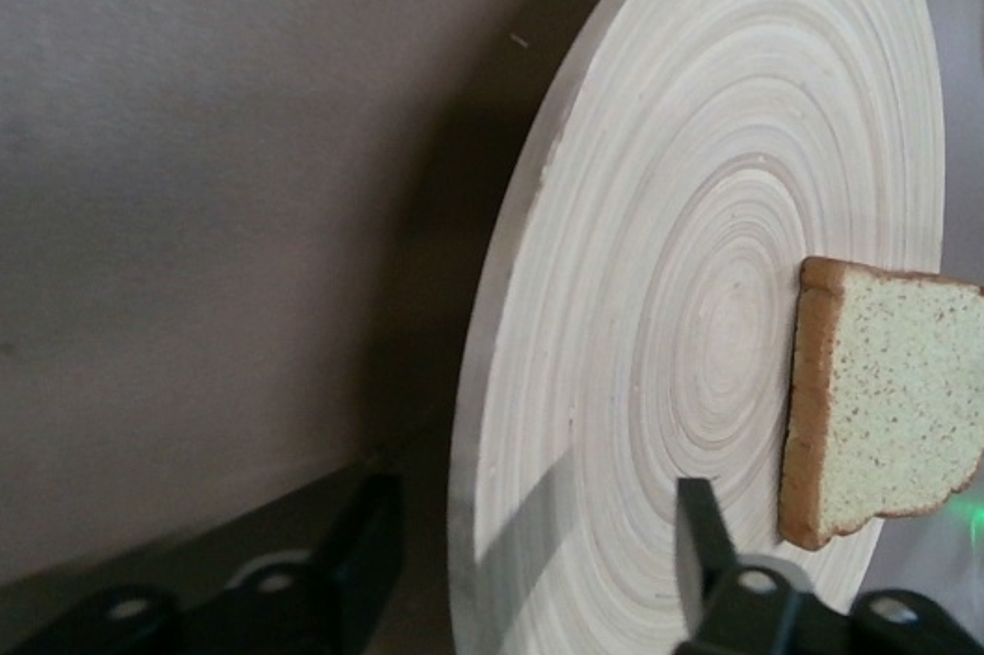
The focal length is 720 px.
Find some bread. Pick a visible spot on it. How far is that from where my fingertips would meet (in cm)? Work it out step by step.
Where the fingertips would meet: pixel (539, 509), depth ≈ 16.4 cm
Bread: pixel (899, 350), depth ≈ 30.7 cm
Ahead = object depth - fingertip depth = 30.7 - 16.4 = 14.3 cm
Right of the fingertips ≈ 14.5 cm
Down from the fingertips ≈ -1.4 cm
Distance = √(ahead² + right² + down²) = √(14.3² + 14.5² + (-1.4)²) = 20.4 cm
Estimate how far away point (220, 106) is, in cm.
12.1
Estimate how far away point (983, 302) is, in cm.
34.1
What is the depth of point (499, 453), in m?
0.14
